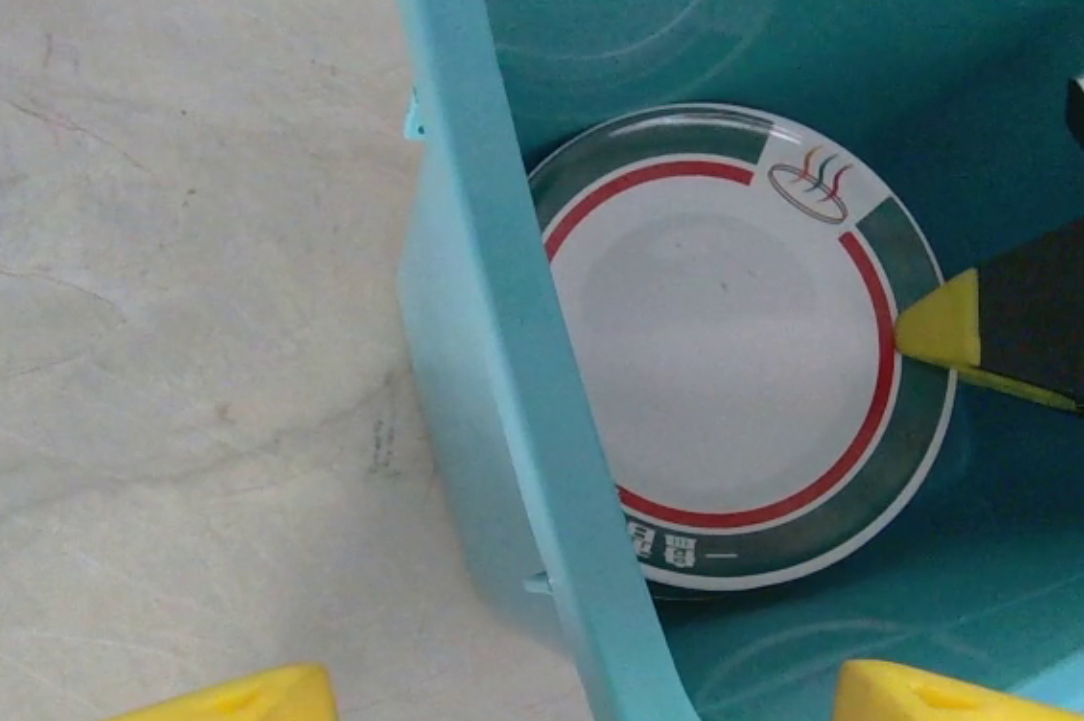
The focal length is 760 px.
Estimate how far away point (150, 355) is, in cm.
27.4
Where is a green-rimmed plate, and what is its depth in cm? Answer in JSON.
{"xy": [735, 261], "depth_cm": 29.3}
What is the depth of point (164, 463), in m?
0.270
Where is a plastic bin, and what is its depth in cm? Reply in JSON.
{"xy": [1038, 574], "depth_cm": 23.2}
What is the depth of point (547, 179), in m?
0.279
